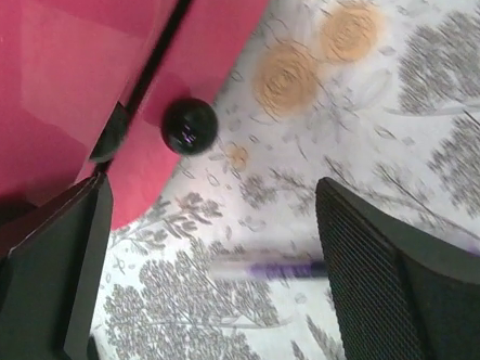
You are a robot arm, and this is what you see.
### How far ahead along the tool axis is the purple marker located at (240, 270) from the TCP?
Around 2.0 cm to go.

### can u tell if the purple marker located at (240, 270) is left or right of gripper
Right, as far as I can tell.

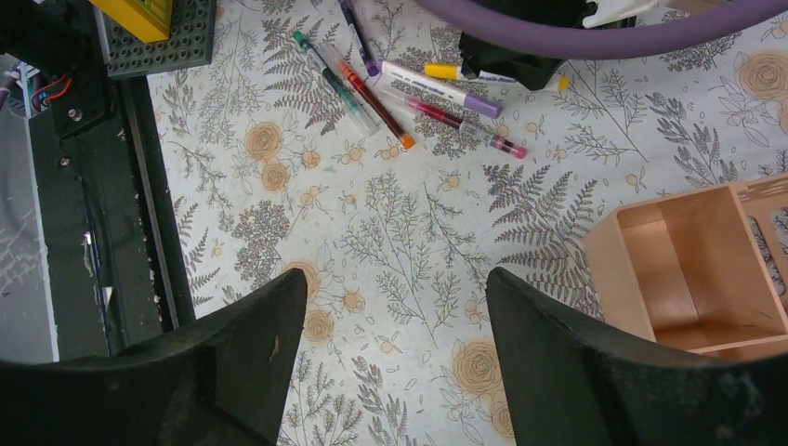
### How far ahead along the tool axis is the purple marker located at (474, 102) from the TCP?
Around 22.2 cm to go.

### can u tell if the pink pen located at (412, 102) is left or right of gripper
Right, as far as I can tell.

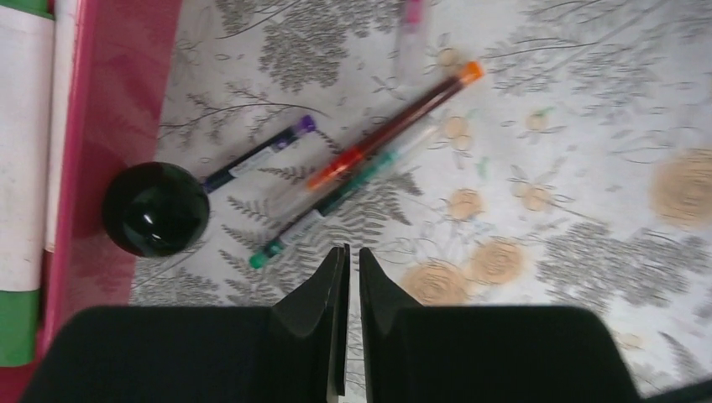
### How far ahead along the tool axis is the purple marker located at (288, 136) from the TCP?
Around 8.2 cm to go.

### can u tell if the purple marker located at (288, 136) is left or right of gripper
Left, as far as I can tell.

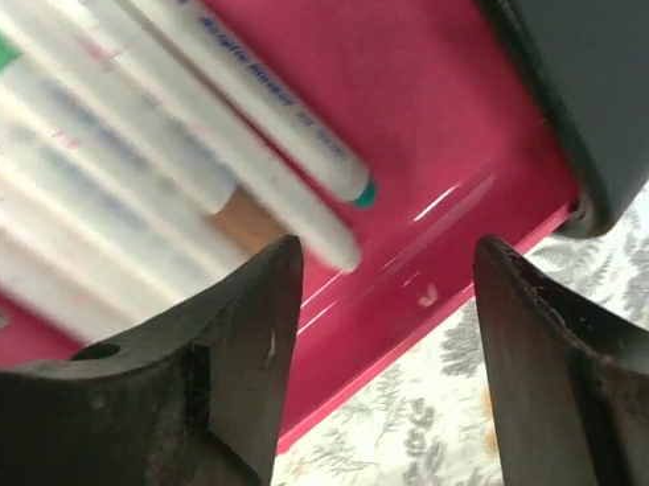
### How far ahead along the tool axis is the pink drawer located at (358, 17) from the TCP?
Around 5.4 cm to go.

